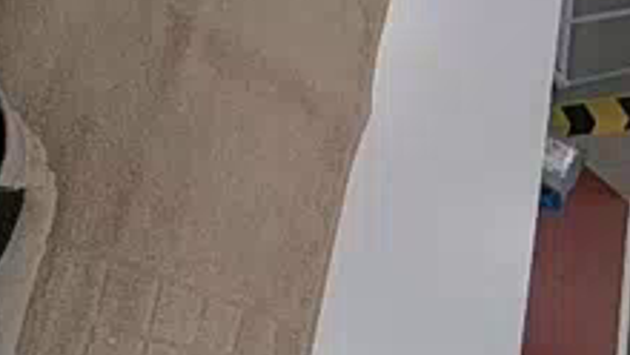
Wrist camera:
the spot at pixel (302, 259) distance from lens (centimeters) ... 38.6
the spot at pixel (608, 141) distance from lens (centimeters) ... 240.7
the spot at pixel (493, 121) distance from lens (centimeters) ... 56.3
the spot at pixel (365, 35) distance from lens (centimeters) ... 44.4
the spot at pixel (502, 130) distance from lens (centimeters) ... 57.2
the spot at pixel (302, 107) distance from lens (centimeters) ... 39.5
